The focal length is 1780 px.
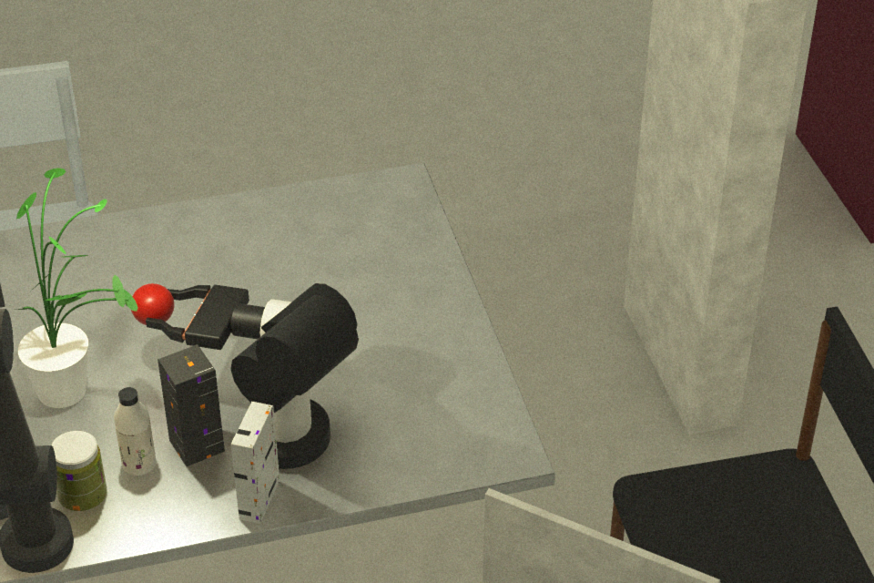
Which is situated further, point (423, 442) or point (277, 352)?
point (423, 442)

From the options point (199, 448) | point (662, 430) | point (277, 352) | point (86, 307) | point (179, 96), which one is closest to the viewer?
point (277, 352)

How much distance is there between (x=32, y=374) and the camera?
2.958 meters

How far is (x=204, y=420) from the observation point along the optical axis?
2.872m

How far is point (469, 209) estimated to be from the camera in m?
4.909

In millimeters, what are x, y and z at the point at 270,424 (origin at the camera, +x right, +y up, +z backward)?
(-259, -208, -2784)

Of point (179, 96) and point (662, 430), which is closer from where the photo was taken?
point (662, 430)

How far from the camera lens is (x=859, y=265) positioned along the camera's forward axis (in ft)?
15.539

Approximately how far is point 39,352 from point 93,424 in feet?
0.491

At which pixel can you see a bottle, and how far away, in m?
(134, 434), 2.840 m

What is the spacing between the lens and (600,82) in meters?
5.359

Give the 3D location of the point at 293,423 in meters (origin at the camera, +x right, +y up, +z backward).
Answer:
(-0.232, -0.213, -2.885)

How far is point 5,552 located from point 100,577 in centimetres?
123.4

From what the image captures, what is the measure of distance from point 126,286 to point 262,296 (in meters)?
0.252

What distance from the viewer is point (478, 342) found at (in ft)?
10.297

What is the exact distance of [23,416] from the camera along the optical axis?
253.4 cm

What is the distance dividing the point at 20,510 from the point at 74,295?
1.244ft

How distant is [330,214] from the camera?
340.1 cm
